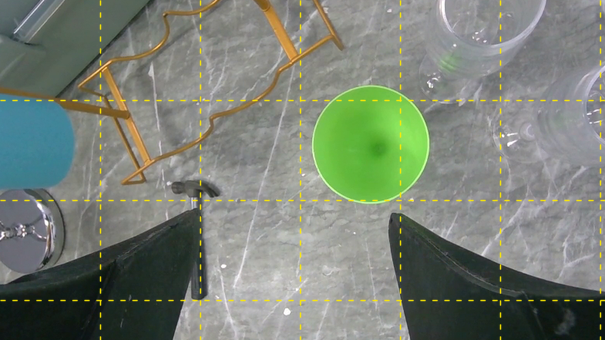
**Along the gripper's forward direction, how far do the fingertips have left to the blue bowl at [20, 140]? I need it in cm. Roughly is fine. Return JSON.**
{"estimate_cm": 11}

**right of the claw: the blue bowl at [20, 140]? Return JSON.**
{"estimate": false}

